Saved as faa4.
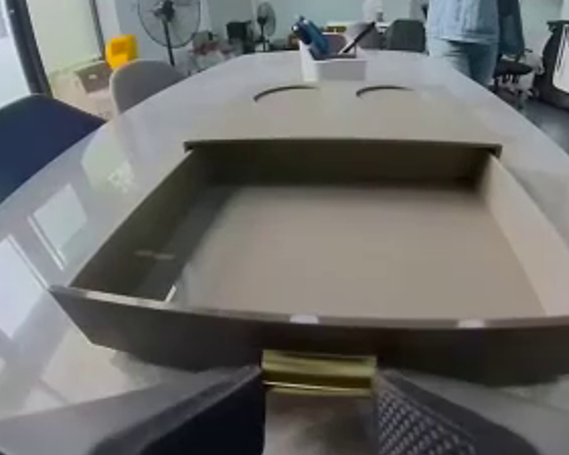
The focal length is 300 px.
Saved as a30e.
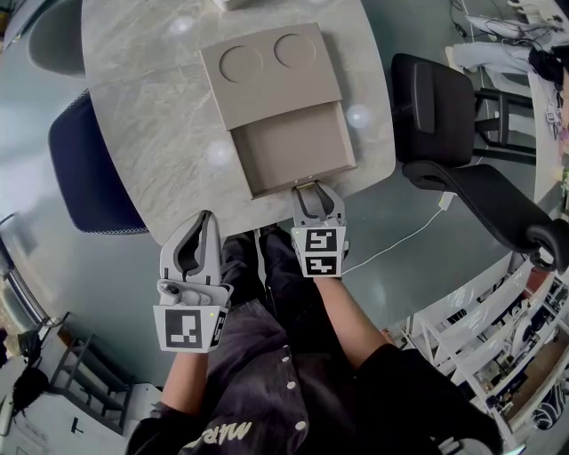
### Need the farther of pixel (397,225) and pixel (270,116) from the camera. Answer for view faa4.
Pixel (270,116) is more distant.

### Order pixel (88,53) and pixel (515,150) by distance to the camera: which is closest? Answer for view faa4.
pixel (515,150)

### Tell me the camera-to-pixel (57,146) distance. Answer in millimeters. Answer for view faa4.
I'd estimate 443 mm.

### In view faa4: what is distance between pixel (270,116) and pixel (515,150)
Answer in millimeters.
It comes to 263 mm.

